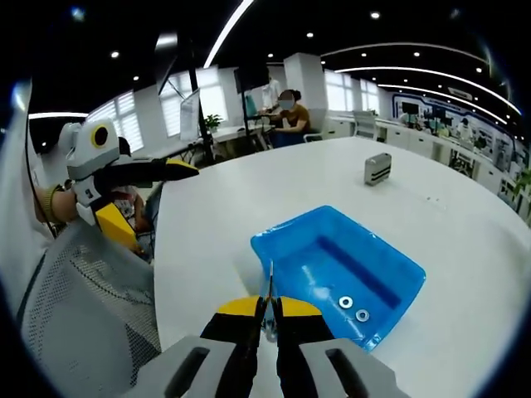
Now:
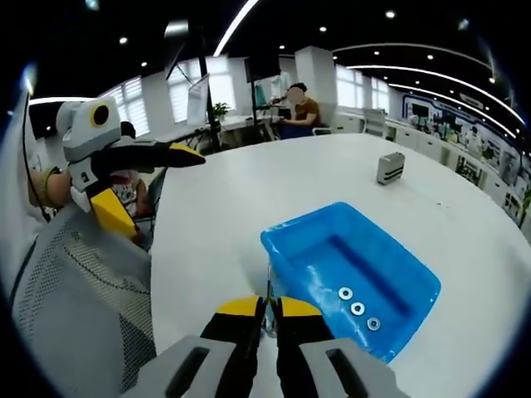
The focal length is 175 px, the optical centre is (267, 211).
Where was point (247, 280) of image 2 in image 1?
[242, 282]
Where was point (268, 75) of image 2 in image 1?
[258, 84]
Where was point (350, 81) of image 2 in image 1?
[339, 85]
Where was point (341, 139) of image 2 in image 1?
[330, 144]
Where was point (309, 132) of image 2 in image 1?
[301, 139]
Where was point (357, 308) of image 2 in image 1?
[345, 301]
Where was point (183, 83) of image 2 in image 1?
[175, 96]
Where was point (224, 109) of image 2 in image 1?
[216, 120]
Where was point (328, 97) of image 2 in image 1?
[318, 102]
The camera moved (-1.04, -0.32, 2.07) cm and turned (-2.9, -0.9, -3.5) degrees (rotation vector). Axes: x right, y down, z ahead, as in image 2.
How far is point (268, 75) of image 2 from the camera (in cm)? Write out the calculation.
In image 1: (258, 84)
Lens distortion: too large to triangulate
Estimated depth ≈ 143.0 cm
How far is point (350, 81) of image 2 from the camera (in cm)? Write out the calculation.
In image 1: (339, 85)
Lens distortion: too large to triangulate
Estimated depth ≈ 384.9 cm
